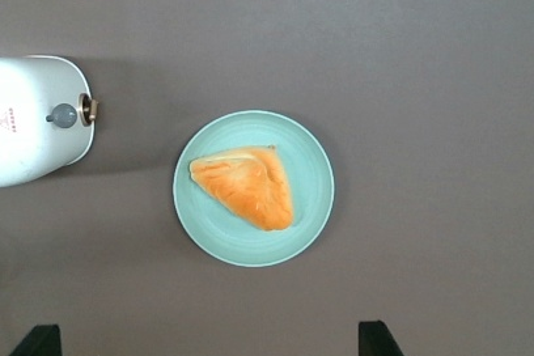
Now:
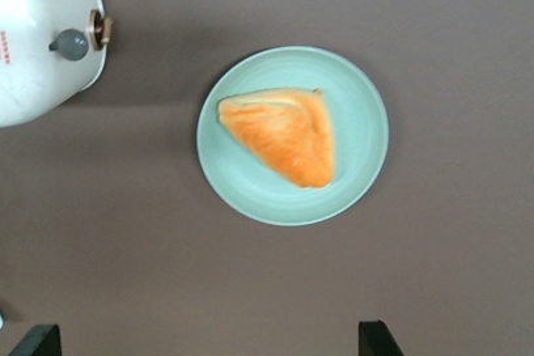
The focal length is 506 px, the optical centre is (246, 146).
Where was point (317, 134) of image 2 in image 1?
[273, 181]
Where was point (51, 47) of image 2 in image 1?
[48, 119]
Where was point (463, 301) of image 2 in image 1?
[429, 329]
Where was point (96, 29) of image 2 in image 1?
[84, 109]
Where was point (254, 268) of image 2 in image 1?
[234, 312]
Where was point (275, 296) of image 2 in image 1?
[256, 338]
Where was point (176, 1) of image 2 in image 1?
[149, 84]
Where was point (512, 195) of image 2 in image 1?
[452, 224]
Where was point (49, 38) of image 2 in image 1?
[46, 112]
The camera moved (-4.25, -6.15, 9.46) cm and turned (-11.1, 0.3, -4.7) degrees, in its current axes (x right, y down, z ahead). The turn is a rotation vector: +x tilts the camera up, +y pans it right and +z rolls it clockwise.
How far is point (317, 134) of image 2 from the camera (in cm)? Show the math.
Same point in image 1: (273, 181)
Lens distortion: small
Corrected for the turn = (273, 181) rotated by (11.1, -0.3, 4.7) degrees = (272, 85)
Disparity in y = 85 - 134 = -49 px
Pixels from centre = 85 - 146 = -61 px
Depth = (focal length · move down - pixels from centre · move ahead) / disparity = (506 · (-6.15) - (-61) · 9.46) / (-49) = (-3111.9 - (-577.06)) / (-49) = -2534.84 / (-49) = 51.7 cm
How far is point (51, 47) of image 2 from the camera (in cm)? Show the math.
Same point in image 1: (48, 119)
Lens distortion: small
Corrected for the turn = (48, 119) rotated by (11.1, -0.3, 4.7) degrees = (45, 1)
Disparity in y = 1 - 47 = -46 px
Pixels from centre = 1 - 146 = -145 px
Depth = (focal length · move down - pixels from centre · move ahead) / disparity = (506 · (-6.15) - (-145) · 9.46) / (-46) = (-3111.9 - (-1371.7)) / (-46) = -1740.2 / (-46) = 37.8 cm
